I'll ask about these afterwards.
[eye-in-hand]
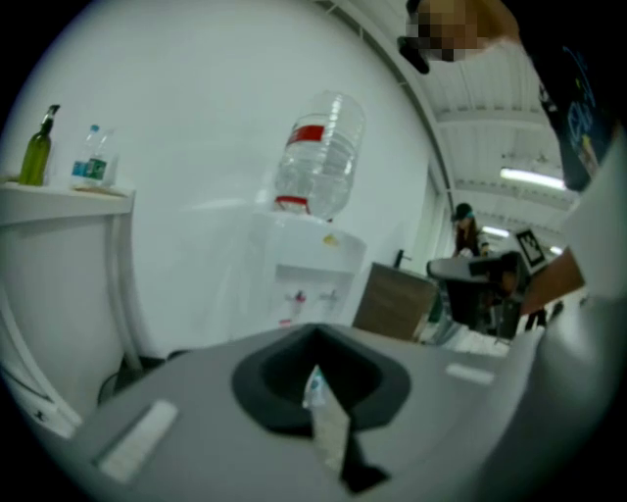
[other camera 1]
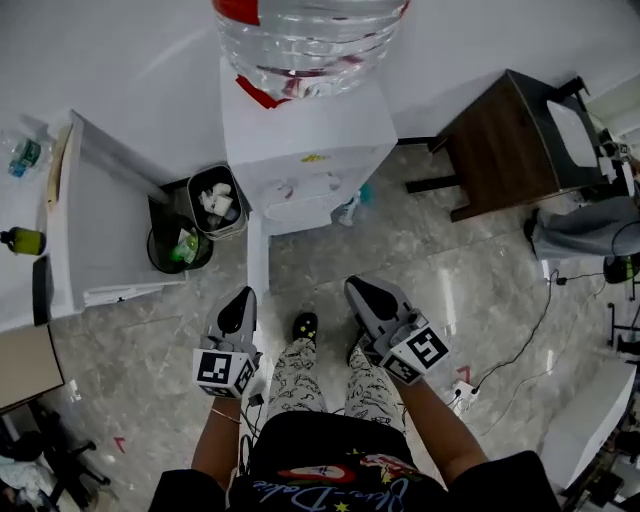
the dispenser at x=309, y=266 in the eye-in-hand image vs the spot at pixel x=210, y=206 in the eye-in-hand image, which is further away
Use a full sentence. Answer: Of the dispenser at x=309, y=266 in the eye-in-hand image and the spot at pixel x=210, y=206 in the eye-in-hand image, the one with the larger depth is the spot at pixel x=210, y=206 in the eye-in-hand image.
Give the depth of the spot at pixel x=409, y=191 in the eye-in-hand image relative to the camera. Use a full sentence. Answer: The spot at pixel x=409, y=191 in the eye-in-hand image appears at a camera distance of 1309 mm.
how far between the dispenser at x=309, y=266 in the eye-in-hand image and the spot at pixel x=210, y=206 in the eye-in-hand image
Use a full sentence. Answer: The segment joining the dispenser at x=309, y=266 in the eye-in-hand image and the spot at pixel x=210, y=206 in the eye-in-hand image has a length of 429 mm.
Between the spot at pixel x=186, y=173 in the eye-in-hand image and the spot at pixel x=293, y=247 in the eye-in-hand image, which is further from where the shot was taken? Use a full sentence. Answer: Of the spot at pixel x=293, y=247 in the eye-in-hand image and the spot at pixel x=186, y=173 in the eye-in-hand image, the one farther from the camera is the spot at pixel x=186, y=173 in the eye-in-hand image.
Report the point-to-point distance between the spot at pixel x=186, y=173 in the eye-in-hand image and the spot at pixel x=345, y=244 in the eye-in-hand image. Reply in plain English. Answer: Straight-line distance, the spot at pixel x=186, y=173 in the eye-in-hand image to the spot at pixel x=345, y=244 in the eye-in-hand image: 580 mm.
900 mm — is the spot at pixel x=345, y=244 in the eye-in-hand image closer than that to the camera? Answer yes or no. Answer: yes
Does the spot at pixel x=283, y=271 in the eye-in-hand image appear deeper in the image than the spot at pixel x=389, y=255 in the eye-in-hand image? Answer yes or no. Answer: no
